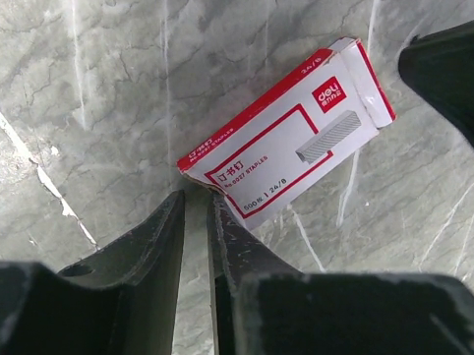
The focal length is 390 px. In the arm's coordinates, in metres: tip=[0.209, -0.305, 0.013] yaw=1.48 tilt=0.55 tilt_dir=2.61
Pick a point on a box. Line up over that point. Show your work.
Box: pixel (327, 107)
Going straight down, the gripper lands at: (192, 194)
Offset right in the picture ≈ 0.046 m
Offset up in the picture ≈ 0.036 m
Picture right, in the arm's axes = (cos(yaw), sin(yaw)) = (cos(1.48), sin(1.48)) = (0.091, 0.996)
Picture up, in the arm's axes = (-sin(yaw), cos(yaw)) = (-0.996, 0.091)
Move = offset right × picture right + offset up × picture up = 0.046 × (0.091, 0.996) + 0.036 × (-0.996, 0.091) = (-0.032, 0.049) m
Goal = tip + move = (0.209, -0.305) + (-0.032, 0.049) = (0.177, -0.256) m
Distance to move = √((-0.032)² + 0.049²) = 0.059 m
Lined up to begin with (within 0.02 m)? 0.059 ≥ 0.02, so no
